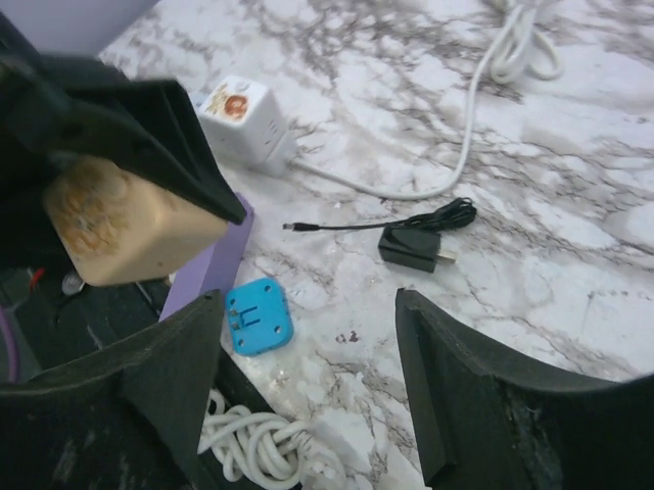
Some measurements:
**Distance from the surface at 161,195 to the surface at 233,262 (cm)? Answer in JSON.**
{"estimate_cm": 22.1}

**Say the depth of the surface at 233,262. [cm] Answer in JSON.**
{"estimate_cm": 39.4}

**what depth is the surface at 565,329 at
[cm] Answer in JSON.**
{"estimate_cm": 31.3}

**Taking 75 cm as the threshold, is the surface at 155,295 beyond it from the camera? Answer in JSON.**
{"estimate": false}

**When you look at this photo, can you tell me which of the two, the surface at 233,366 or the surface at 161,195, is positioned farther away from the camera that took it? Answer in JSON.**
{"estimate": "surface at 233,366"}

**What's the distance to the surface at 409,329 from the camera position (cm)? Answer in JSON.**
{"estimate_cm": 13.2}

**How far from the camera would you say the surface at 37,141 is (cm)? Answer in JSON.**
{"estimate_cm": 12.3}

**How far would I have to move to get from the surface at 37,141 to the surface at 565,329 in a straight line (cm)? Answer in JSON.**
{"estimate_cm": 35.0}

